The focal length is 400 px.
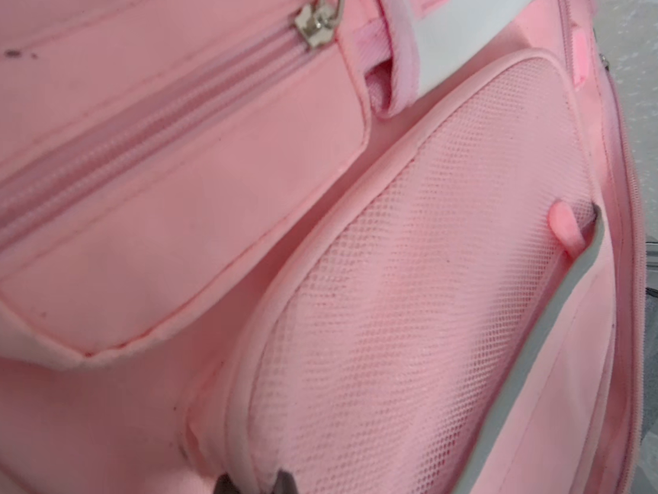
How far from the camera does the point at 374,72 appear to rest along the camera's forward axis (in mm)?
130

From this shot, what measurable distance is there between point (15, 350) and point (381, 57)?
0.396ft

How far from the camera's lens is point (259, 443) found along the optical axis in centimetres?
8.3

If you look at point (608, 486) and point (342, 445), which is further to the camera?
point (608, 486)

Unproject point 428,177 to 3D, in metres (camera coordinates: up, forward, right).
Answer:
(0.021, 0.139, 0.031)

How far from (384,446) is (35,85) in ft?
0.38

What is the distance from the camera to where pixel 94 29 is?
68mm

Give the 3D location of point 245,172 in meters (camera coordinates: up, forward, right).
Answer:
(0.016, 0.089, -0.019)

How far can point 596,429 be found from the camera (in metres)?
0.20

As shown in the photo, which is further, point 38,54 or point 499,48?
point 499,48

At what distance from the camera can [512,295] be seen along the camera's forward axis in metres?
0.17

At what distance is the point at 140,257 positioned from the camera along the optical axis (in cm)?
7.2

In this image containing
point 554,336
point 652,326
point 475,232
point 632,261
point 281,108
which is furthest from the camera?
point 652,326

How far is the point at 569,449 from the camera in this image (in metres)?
0.19

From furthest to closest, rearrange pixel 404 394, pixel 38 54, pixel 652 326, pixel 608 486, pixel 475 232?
pixel 652 326 → pixel 608 486 → pixel 475 232 → pixel 404 394 → pixel 38 54

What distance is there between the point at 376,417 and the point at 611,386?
173mm

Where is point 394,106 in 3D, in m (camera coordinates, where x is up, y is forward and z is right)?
(0.041, 0.132, 0.019)

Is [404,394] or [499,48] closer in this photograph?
[404,394]

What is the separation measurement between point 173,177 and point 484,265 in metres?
0.12

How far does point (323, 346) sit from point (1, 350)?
0.07 meters

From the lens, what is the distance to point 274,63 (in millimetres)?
96

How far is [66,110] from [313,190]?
0.194 ft

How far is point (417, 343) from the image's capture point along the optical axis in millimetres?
129
